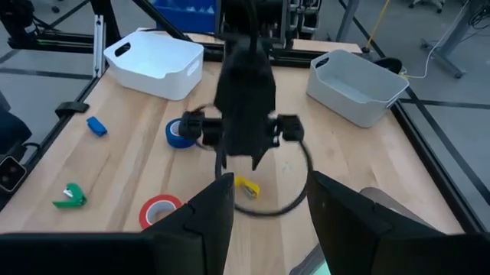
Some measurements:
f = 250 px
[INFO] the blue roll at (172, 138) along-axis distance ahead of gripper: 337 mm.
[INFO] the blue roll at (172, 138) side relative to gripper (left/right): Left.
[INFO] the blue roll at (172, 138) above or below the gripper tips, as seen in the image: Above.
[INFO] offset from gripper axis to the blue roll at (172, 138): Left by 149 mm, down by 106 mm.
